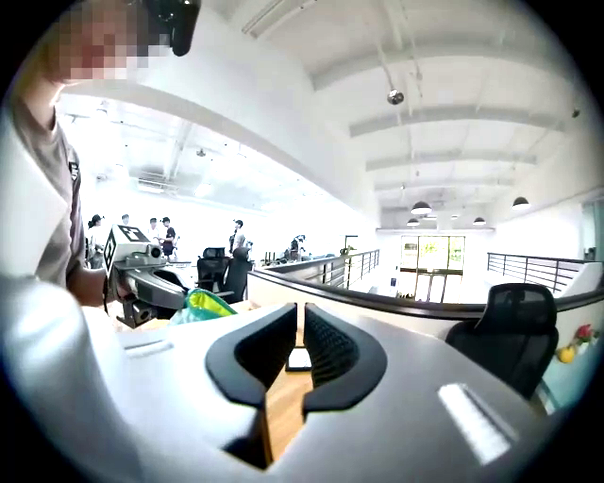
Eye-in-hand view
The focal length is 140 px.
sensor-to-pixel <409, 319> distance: 0.47 m.
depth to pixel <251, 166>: 4.32 m.
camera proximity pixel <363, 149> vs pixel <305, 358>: Pixel <305, 358>.
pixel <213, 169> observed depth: 4.32 m.
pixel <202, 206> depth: 5.64 m.
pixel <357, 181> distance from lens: 3.40 m.
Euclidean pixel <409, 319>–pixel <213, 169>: 5.91 m.
